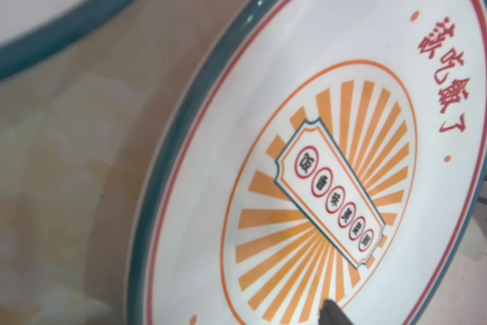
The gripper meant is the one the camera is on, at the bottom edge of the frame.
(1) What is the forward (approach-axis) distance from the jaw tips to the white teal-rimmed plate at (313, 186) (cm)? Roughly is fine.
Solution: Approx. 3 cm.
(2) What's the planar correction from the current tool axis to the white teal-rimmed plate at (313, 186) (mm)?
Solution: The gripper should go 33 mm to the right and 27 mm up.
